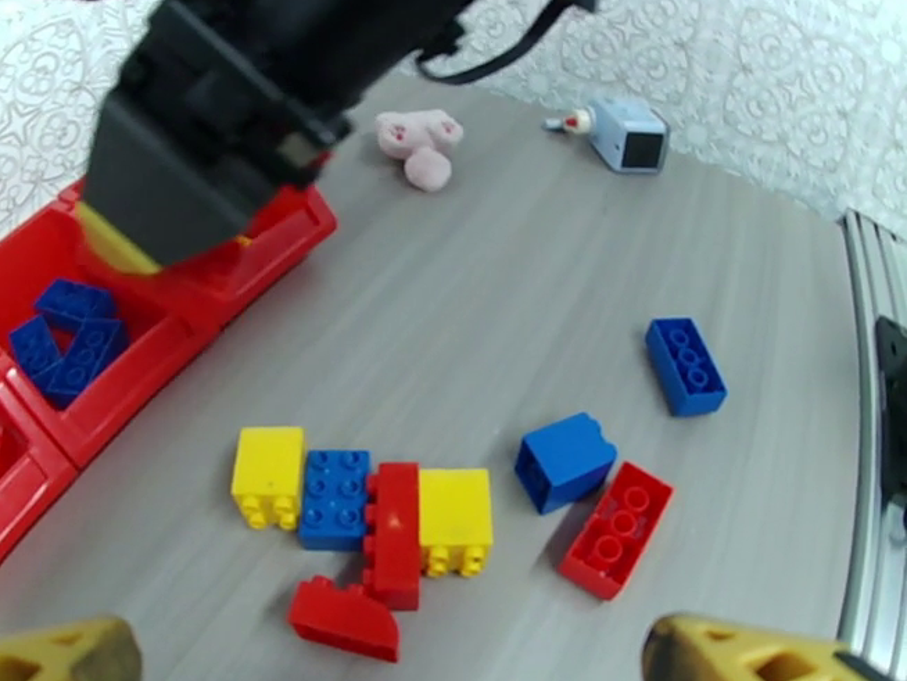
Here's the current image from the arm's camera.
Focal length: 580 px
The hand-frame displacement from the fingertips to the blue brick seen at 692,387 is 18 centimetres right, 6 centimetres down and 21 centimetres forward.
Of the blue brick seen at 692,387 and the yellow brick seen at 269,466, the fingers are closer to the yellow brick.
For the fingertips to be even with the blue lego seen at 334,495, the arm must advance 16 centimetres.
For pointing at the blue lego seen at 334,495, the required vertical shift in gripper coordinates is down.
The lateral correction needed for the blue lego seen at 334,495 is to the left.
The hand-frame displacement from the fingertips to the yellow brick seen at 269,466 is 5 centimetres left, 8 centimetres down and 17 centimetres forward.
